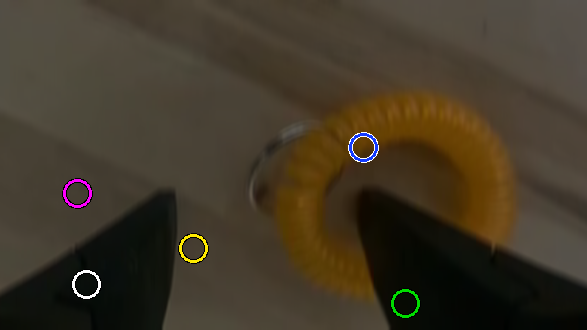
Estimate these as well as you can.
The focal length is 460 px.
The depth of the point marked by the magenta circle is 11.3 centimeters.
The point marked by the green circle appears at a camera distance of 9.3 centimeters.
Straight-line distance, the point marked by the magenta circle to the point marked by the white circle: 5.7 centimeters.
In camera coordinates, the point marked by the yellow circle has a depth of 12.1 centimeters.
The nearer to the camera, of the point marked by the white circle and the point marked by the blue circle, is the point marked by the white circle.
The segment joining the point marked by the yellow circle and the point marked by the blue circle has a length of 5.1 centimeters.
